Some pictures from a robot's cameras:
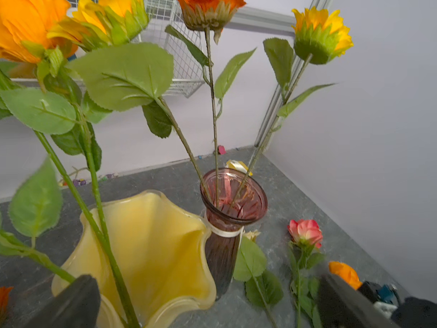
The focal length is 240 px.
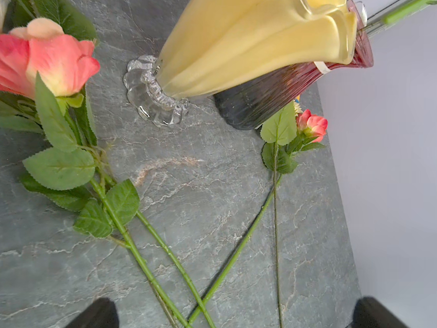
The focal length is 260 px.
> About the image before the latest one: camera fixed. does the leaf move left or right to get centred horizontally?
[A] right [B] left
[A] right
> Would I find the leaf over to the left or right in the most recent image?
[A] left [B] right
[A] left
